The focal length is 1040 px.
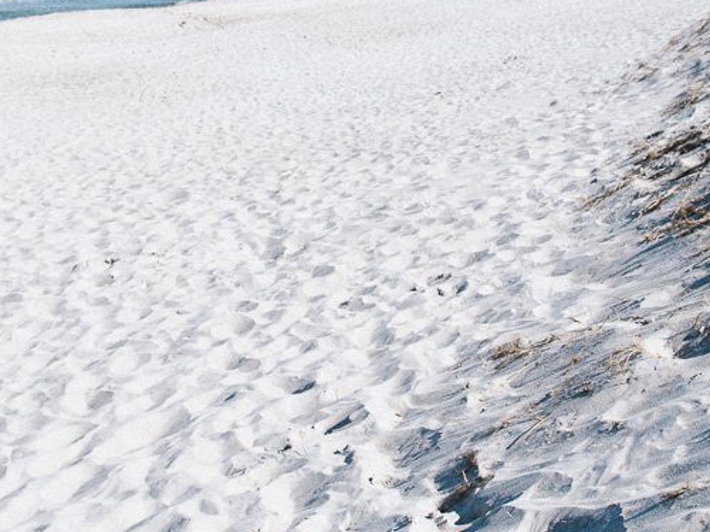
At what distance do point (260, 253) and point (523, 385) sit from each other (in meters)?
3.34

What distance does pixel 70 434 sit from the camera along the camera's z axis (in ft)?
16.4

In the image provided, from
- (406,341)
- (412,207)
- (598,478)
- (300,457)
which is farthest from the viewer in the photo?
(412,207)

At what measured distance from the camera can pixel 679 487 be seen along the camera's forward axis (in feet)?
10.3

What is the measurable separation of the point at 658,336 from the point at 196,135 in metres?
8.72

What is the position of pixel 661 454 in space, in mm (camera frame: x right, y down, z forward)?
(990, 606, 3382)

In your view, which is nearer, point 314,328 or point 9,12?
point 314,328

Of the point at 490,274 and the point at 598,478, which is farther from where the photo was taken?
the point at 490,274

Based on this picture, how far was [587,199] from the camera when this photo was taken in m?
7.00

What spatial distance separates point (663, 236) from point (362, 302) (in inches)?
68.0

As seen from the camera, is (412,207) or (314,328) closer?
(314,328)

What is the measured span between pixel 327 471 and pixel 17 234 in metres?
5.20

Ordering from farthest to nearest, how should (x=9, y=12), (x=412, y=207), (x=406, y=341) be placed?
(x=9, y=12) > (x=412, y=207) > (x=406, y=341)

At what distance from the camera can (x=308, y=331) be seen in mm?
5741

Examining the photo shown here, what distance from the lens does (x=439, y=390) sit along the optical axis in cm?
462

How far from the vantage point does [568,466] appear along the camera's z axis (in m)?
3.52

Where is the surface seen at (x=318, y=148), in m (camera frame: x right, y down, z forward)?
(-0.37, -1.23, 10.75)

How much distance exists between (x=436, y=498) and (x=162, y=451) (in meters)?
1.43

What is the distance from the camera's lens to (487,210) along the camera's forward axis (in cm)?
725

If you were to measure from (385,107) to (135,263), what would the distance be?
19.6ft

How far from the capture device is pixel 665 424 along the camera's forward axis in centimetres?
355

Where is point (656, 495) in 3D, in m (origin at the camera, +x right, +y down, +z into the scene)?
(0.90, 0.68, 3.14)

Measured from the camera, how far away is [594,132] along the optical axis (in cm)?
926
